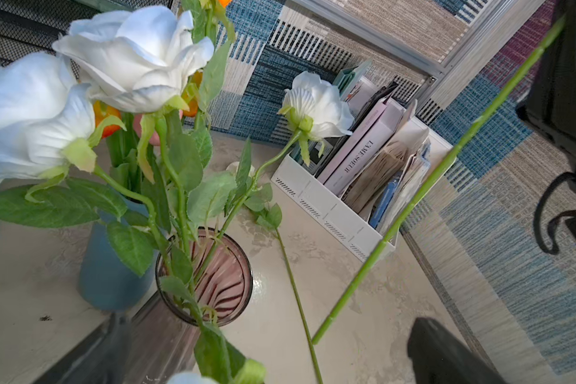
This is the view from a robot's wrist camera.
(1) How far to the left or right of where the gripper is pointing is the purple vase at (224, 284)? Use a full sentence.
Solution: I need to move sideways to line up with the purple vase at (224, 284), and the move is 0.054m left.
(2) Check the distance from my fingertips to the blue vase at (112, 288). Use a full sentence.
Solution: The separation between the fingertips and the blue vase at (112, 288) measures 0.361m.
